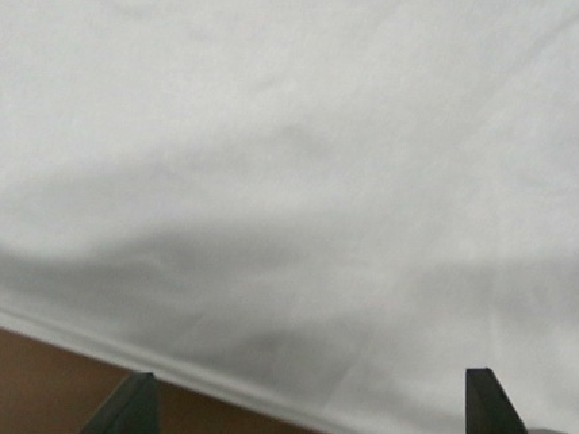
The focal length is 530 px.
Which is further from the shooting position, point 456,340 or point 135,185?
point 135,185

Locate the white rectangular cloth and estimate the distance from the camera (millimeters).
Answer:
(357,118), 284 millimeters

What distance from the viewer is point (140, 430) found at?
0.472ft

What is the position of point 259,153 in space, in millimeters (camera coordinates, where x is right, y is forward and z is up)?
(-17, 298, 36)

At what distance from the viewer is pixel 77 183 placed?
0.318m

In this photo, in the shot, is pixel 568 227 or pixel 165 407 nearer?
pixel 568 227

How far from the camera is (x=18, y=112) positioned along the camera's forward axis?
1.052 ft

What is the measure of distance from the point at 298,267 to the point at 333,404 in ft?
0.266

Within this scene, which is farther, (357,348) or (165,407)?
(165,407)

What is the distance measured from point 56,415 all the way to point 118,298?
0.281 feet

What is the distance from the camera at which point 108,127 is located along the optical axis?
313 mm

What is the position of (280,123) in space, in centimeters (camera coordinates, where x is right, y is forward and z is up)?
(-0.4, 29.4, 5.3)

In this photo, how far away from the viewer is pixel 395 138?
0.923 feet

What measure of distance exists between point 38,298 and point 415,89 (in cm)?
25.0

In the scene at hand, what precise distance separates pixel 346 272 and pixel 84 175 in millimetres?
162

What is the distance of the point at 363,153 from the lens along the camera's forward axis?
0.286 m

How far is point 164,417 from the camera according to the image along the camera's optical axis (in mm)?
327

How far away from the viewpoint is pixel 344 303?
0.296 meters
